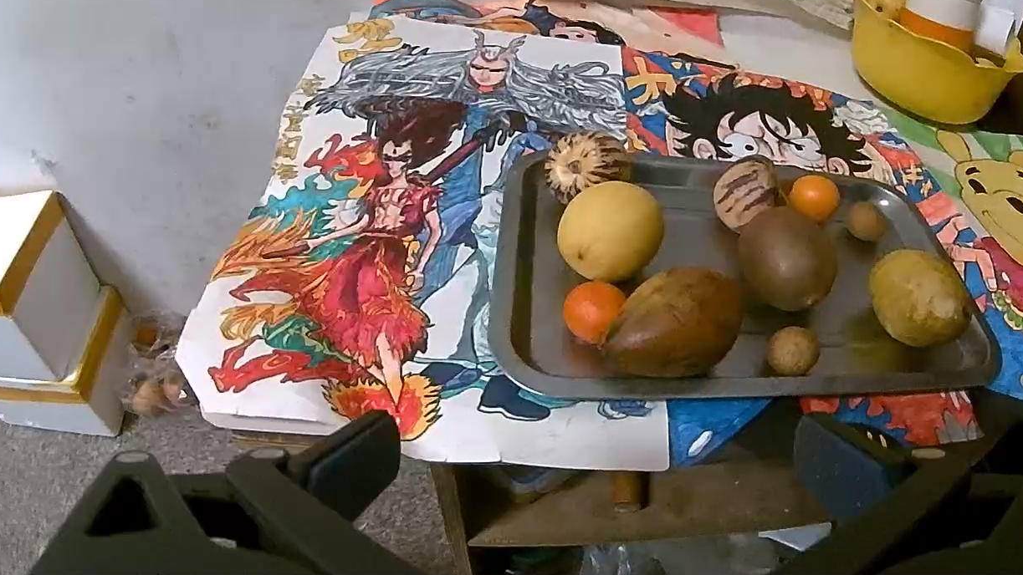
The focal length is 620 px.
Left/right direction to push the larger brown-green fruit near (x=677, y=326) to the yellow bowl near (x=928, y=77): right.
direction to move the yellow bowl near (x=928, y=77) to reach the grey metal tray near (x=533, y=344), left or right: left
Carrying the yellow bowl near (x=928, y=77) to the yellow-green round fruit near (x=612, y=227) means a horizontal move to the left in the frame.
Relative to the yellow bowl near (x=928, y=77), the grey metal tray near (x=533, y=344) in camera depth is closer.
